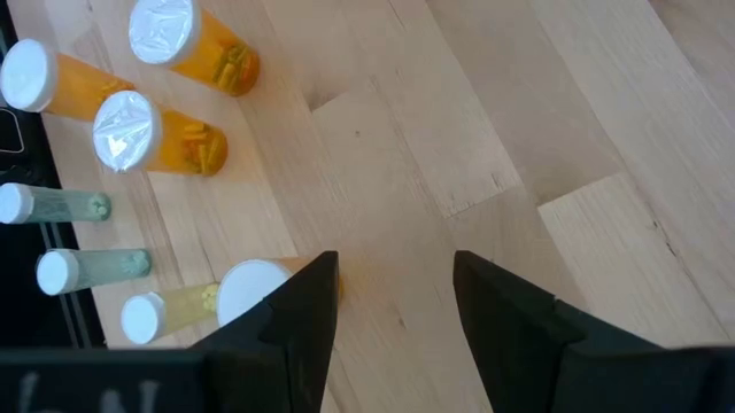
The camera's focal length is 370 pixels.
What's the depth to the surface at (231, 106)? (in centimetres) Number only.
26
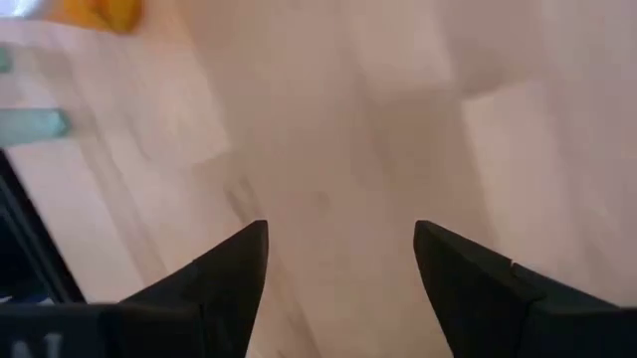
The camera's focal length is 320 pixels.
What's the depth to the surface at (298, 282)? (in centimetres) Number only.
23
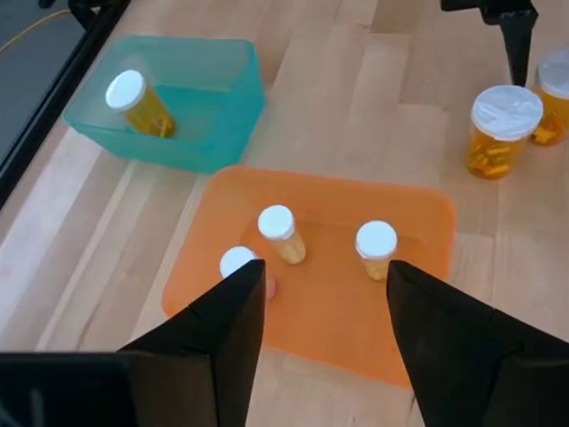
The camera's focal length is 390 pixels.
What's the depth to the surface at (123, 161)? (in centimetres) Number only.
45
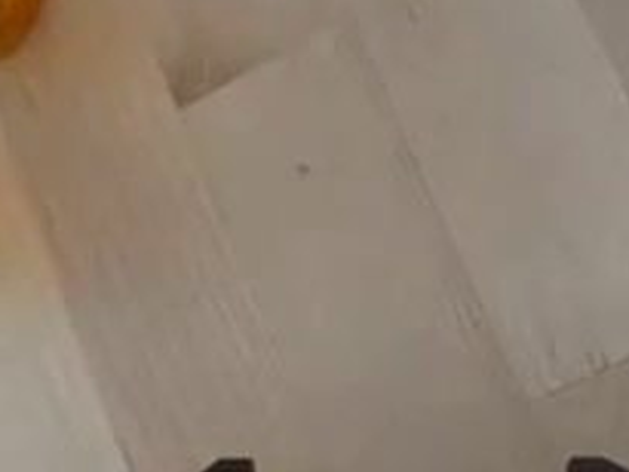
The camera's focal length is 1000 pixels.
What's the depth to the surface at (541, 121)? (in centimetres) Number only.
22
